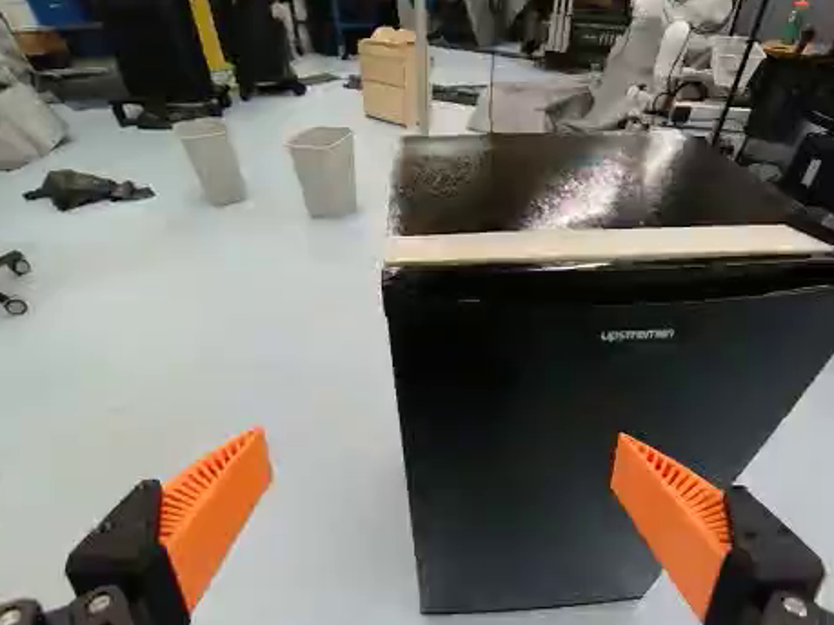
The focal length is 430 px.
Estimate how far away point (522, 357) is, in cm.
43.0
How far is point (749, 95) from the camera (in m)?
2.083
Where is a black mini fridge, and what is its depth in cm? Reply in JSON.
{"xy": [593, 287], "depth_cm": 38.7}
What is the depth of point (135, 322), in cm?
158.5
